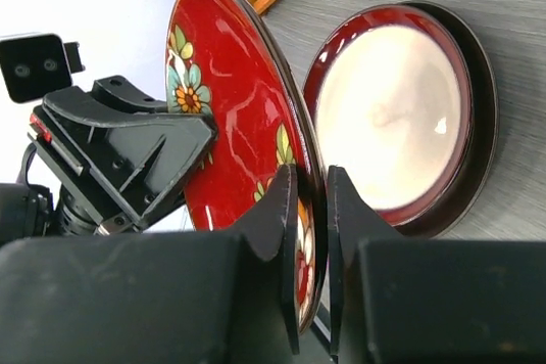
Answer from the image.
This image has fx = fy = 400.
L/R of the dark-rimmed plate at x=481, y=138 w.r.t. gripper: Right.
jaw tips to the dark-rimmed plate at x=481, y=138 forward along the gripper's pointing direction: 4 inches.
